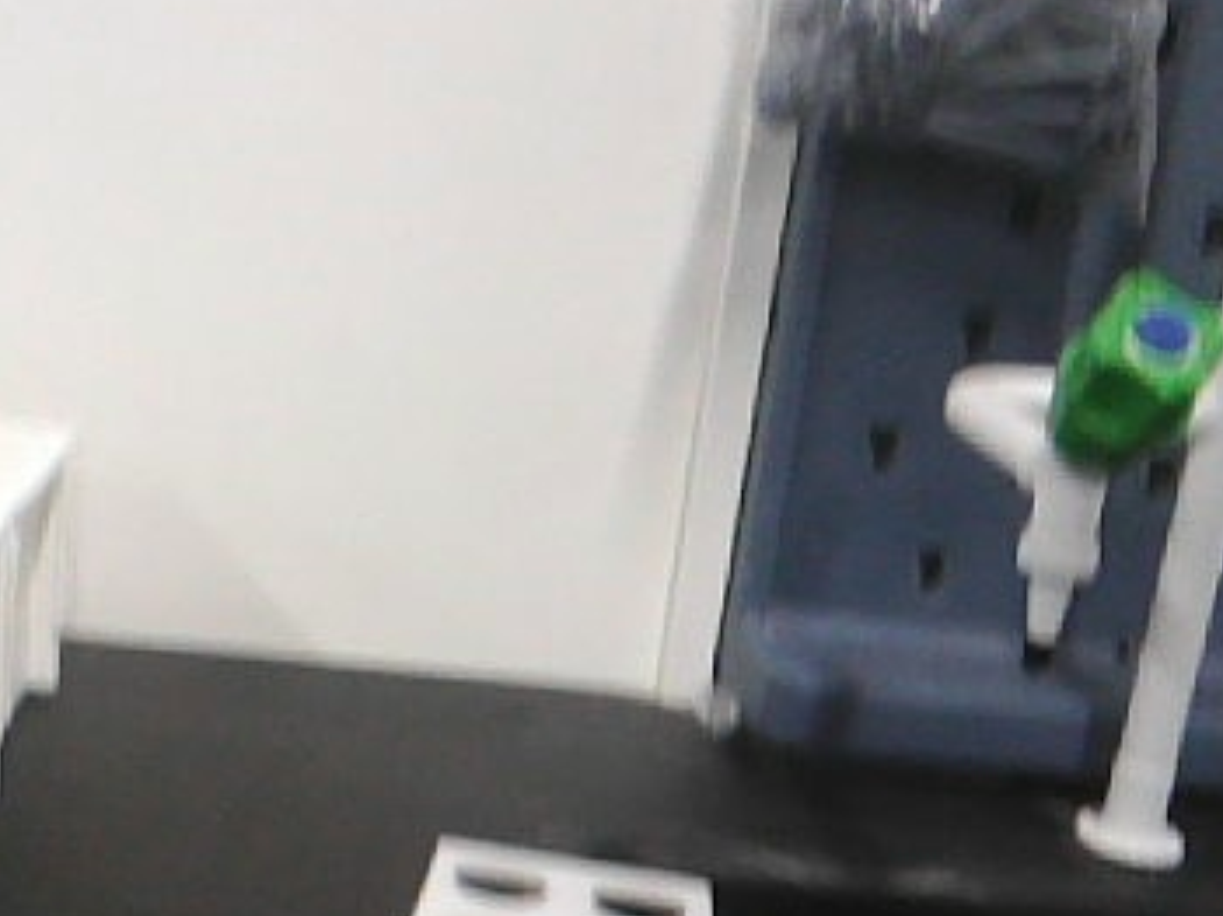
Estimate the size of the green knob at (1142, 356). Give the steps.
Actual size ~ 5.8 cm
Endpoints: (1076, 464), (1183, 292)
Size in pixels = sqrt((1183 - 1076)**2 + (464 - 292)**2) = 203 px
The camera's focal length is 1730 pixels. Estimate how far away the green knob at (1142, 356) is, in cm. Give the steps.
Depth = focal length * actual size / size in pixels = 1730 * 5.8 / 203 = 49.4 cm
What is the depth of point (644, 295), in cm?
82.9
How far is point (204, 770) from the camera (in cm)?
71.3
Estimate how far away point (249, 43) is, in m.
0.79
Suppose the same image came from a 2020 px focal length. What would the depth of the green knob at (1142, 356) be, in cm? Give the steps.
Depth = focal length * actual size / size in pixels = 2020 * 5.8 / 203 = 57.7 cm
